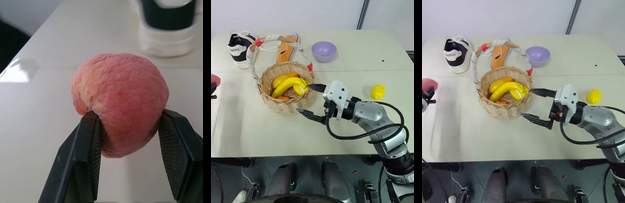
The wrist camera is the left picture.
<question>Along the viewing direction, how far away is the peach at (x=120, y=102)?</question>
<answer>0.077 m</answer>
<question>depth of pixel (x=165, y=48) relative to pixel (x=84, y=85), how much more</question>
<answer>0.163 m</answer>
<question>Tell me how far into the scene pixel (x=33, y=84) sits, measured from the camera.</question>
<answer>0.268 m</answer>
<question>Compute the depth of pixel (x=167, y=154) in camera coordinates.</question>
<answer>0.078 m</answer>
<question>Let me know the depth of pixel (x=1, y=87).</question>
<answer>0.279 m</answer>
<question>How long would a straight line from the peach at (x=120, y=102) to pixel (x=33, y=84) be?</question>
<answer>0.225 m</answer>
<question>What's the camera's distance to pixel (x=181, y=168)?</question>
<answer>0.063 m</answer>
